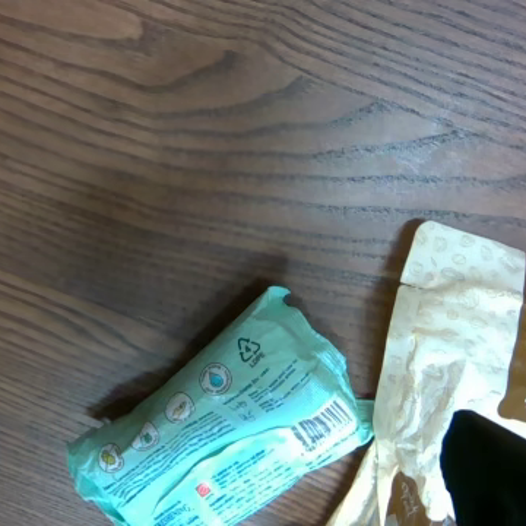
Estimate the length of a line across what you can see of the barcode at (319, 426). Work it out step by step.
Actual size ≈ 2.3 cm
Endpoints: (300, 440), (345, 408)
Apparent size = √((345 - 300)² + (440 - 408)²) = 55 px
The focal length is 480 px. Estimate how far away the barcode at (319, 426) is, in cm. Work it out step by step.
Distance from the camera = focal length × actual size / apparent size = 480 × 2.3 / 55 = 20.1 cm
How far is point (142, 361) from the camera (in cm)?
22.1
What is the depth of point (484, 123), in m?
0.185
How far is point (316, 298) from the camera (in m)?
0.206
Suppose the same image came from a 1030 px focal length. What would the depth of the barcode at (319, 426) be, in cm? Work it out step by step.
Distance from the camera = focal length × actual size / apparent size = 1030 × 2.3 / 55 = 43.1 cm
